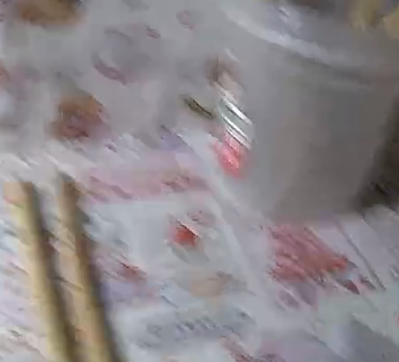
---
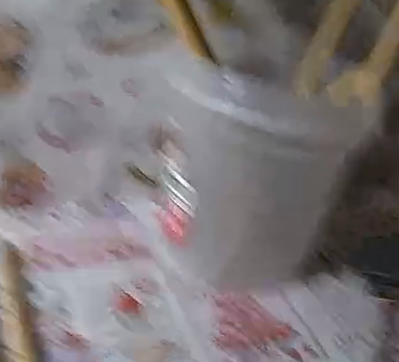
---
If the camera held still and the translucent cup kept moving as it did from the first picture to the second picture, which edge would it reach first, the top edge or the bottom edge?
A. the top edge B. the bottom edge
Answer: B.
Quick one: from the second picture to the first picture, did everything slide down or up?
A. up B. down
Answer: A.
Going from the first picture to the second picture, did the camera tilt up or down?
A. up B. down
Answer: A.
